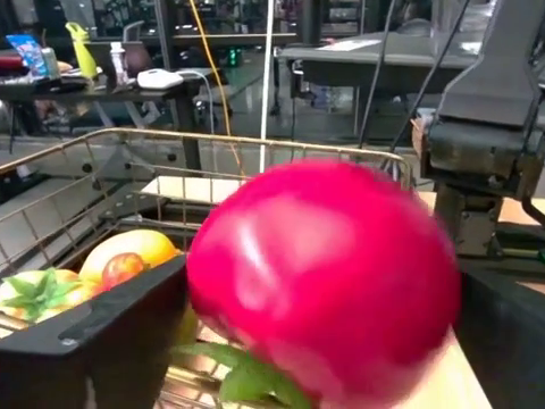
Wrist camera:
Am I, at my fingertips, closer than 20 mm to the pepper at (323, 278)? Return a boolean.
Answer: false
